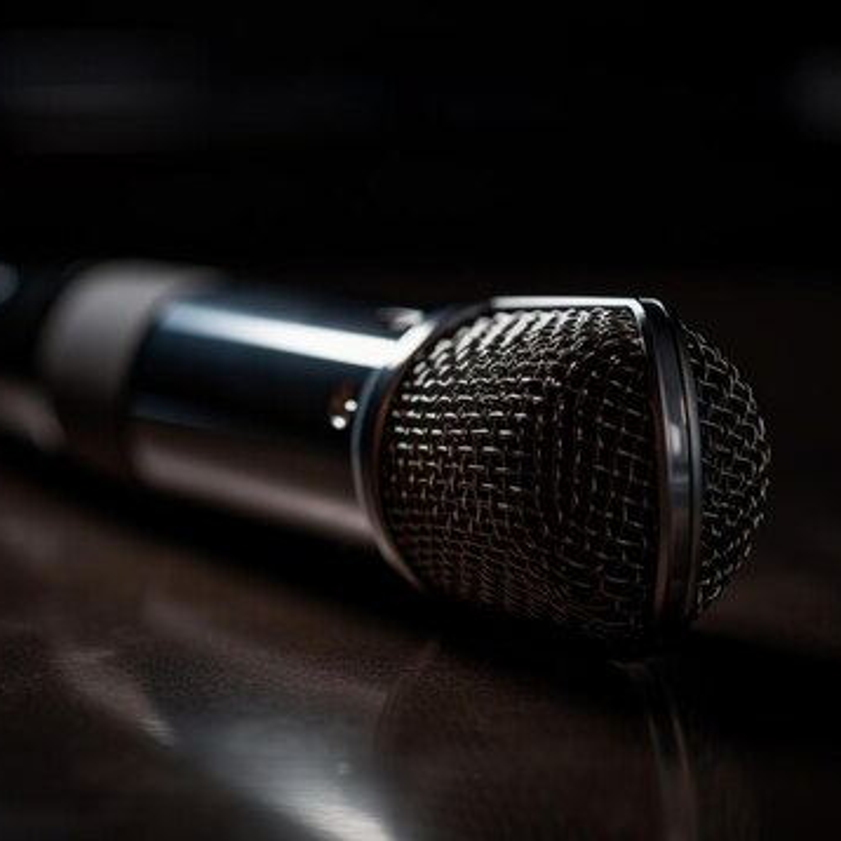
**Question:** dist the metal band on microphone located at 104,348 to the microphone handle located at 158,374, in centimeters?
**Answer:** 2.1 cm

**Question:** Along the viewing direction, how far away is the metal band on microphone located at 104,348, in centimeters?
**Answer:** 43.0 cm

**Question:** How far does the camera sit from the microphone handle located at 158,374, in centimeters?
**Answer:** 41.4 cm

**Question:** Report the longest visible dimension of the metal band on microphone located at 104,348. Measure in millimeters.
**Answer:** 37 mm

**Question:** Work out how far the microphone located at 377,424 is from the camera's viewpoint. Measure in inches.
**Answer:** 14.1 in

